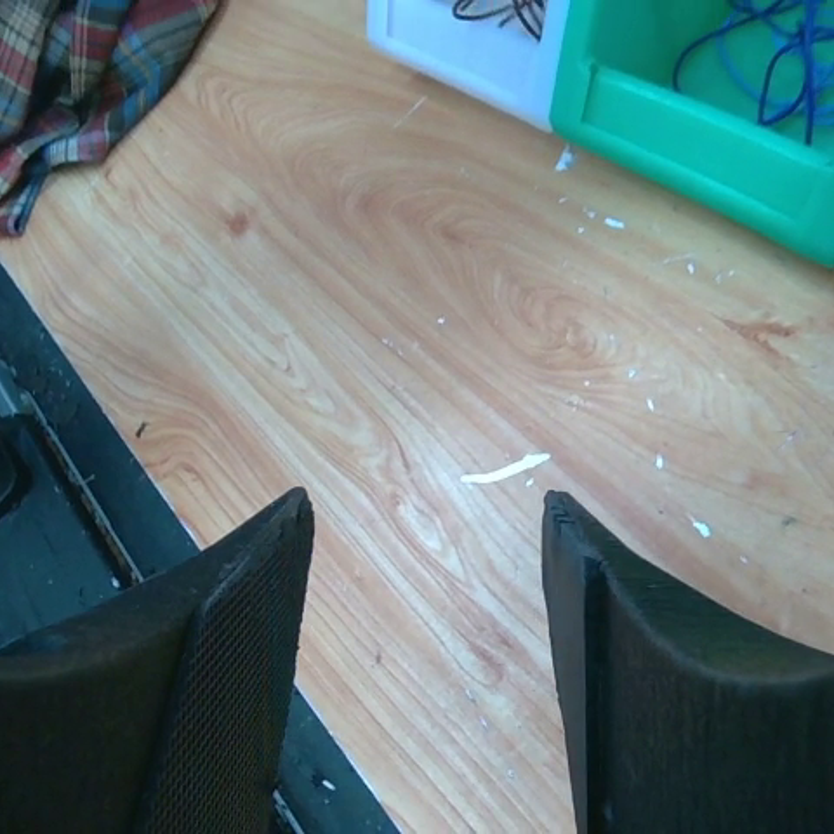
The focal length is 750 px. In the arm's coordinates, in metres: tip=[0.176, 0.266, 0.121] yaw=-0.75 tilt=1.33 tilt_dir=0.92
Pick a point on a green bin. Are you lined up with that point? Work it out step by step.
Green bin: at (789, 186)
Going straight down, the gripper lands at: (573, 610)
Offset right in the image ≈ 0.086 m
Offset up in the image ≈ 0.112 m
Image right, in the arm's axes = (cos(yaw), sin(yaw)) = (cos(-0.75), sin(-0.75)) = (0.732, -0.682)
Image up, in the arm's axes = (-sin(yaw), cos(yaw)) = (0.682, 0.732)
Move = offset right · image right + offset up · image up = 0.086 · (0.732, -0.682) + 0.112 · (0.682, 0.732) = (0.139, 0.023) m
Target = tip + move = (0.176, 0.266) + (0.139, 0.023) = (0.315, 0.289) m
Length of the move = √(0.139² + 0.023²) = 0.141 m
Lined up (within 0.02 m)? 0.141 ≥ 0.02, so no
